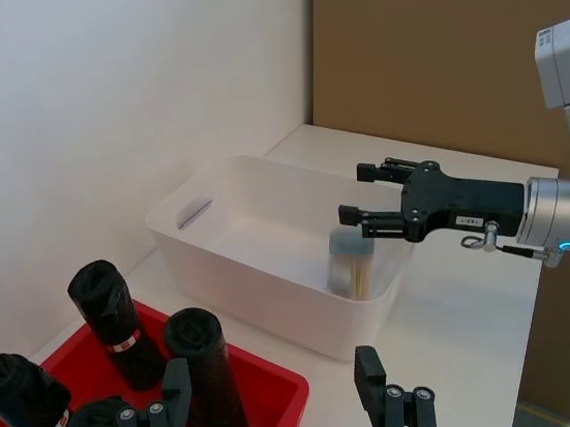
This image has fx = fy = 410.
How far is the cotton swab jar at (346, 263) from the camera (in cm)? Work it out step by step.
Physical size ≈ 4.5 cm
Edges: (329, 262), (370, 266)
Apparent size = √((370 - 329)² + (266 - 262)²) = 41 px
Depth = focal length · physical size / apparent size = 410 · 4.5 / 41 = 45.0 cm
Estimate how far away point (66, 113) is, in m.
0.445
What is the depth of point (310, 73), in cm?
91.5
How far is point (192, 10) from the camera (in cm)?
56.1
